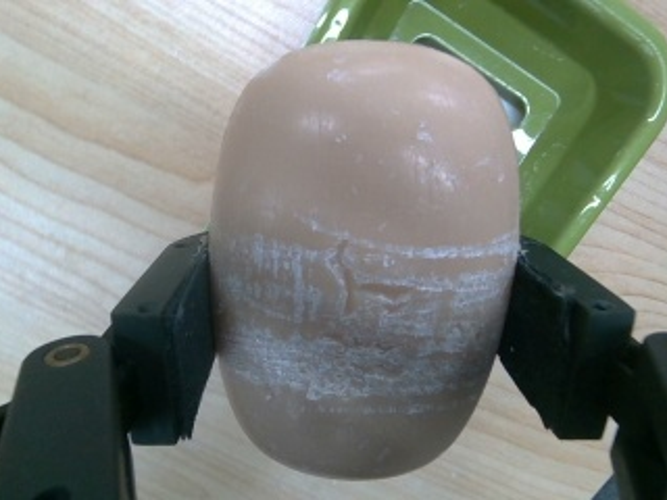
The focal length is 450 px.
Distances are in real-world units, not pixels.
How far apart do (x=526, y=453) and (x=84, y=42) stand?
0.227m

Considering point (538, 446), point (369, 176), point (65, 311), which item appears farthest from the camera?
point (538, 446)

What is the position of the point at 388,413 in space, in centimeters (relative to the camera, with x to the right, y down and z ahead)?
(1.0, 2.9, 8.1)

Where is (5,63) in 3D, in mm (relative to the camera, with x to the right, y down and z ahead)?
(-107, -61, 144)

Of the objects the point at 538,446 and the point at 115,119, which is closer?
the point at 115,119

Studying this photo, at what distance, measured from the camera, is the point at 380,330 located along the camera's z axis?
0.075 m

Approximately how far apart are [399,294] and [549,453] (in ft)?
0.535

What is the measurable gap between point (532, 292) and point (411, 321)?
0.077 feet

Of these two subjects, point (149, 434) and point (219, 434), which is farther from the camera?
point (219, 434)

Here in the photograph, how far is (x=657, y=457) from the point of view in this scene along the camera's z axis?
6.3 cm

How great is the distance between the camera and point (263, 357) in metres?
0.081

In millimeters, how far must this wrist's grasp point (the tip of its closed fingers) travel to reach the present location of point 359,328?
38

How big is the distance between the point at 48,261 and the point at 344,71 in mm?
143

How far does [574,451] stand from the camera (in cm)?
19.2

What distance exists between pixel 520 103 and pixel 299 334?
11.5 centimetres

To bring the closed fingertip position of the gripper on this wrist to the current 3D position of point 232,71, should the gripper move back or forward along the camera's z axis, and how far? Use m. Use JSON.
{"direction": "forward", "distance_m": 0.034}

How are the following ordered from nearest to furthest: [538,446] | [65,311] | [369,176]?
[369,176] → [65,311] → [538,446]

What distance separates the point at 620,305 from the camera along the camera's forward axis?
7.1cm

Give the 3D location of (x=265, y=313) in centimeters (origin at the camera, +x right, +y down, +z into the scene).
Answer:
(-1.2, 1.1, 7.8)

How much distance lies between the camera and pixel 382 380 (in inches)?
3.10

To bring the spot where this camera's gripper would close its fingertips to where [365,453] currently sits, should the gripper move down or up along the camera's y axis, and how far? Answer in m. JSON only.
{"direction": "down", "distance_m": 0.031}

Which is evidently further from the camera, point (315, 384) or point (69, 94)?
point (69, 94)

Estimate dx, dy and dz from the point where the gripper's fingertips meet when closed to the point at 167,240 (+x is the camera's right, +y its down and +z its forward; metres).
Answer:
(-0.066, -0.010, 0.048)

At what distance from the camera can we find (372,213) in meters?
0.070

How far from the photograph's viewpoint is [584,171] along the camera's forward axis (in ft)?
0.449

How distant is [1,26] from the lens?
0.141 metres

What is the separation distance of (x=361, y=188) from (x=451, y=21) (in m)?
0.100
